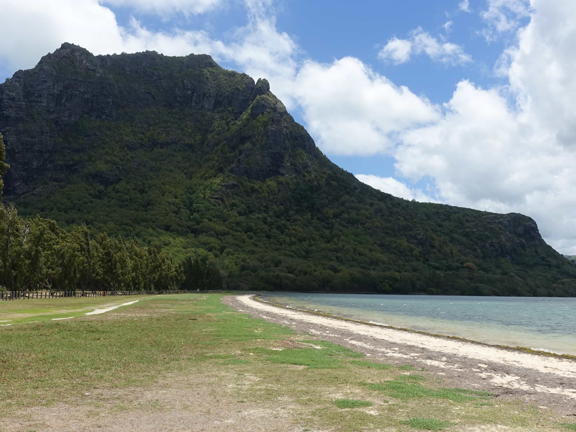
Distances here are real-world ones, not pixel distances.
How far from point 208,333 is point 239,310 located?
996 inches

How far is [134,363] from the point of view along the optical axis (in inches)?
683

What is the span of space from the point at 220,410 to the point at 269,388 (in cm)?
278

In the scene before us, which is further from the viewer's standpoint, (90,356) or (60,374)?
(90,356)

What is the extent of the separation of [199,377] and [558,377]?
46.2 feet

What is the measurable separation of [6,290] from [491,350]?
66.3m

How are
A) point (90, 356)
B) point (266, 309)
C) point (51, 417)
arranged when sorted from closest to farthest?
point (51, 417)
point (90, 356)
point (266, 309)

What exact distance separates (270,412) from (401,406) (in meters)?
3.54

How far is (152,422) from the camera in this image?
1045 centimetres

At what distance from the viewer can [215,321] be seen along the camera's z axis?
35.8m

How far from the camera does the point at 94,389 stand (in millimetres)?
13382

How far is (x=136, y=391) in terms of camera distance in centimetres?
1328

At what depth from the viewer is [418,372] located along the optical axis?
17528 millimetres

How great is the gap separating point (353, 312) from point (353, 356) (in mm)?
48132

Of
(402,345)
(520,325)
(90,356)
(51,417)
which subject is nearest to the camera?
(51,417)

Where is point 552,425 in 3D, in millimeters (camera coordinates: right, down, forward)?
(6300, 4985, 10904)

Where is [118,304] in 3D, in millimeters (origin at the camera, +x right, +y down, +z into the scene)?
(-22145, 11522, 60915)

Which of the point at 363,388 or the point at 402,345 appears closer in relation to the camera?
the point at 363,388

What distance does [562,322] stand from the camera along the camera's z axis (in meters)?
60.0

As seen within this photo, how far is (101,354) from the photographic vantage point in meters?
18.4

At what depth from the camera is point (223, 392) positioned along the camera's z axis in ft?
44.0

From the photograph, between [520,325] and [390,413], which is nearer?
[390,413]

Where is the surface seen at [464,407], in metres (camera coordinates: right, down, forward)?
(4.71, 5.09, 12.24)
